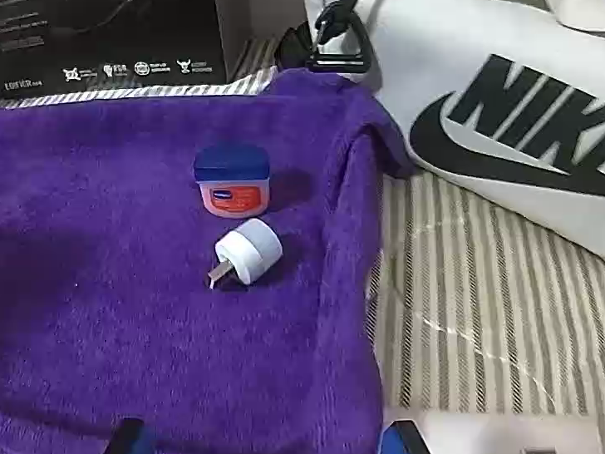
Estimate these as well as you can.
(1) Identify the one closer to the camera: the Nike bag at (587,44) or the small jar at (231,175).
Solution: Nike bag
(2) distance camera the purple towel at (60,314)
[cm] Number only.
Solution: 23.2
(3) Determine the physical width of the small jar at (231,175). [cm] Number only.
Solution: 3.5
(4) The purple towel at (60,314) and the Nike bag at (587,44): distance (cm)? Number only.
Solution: 26.8
